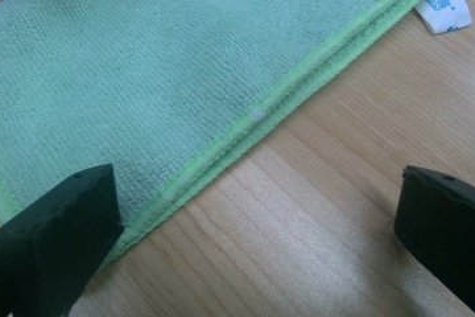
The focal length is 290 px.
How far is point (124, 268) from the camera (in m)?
0.093
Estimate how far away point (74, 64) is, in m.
0.119
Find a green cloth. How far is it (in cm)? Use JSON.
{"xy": [148, 85], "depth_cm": 11.4}
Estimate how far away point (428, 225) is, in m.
0.072
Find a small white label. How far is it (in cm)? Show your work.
Pixel: (445, 13)
Edges: (422, 17), (470, 17)
Apparent size = 470 − 422 = 48 px
Actual size ≈ 2.2 cm
Depth = focal length × actual size / apparent size = 290 × 2.2 / 48 = 13.3 cm
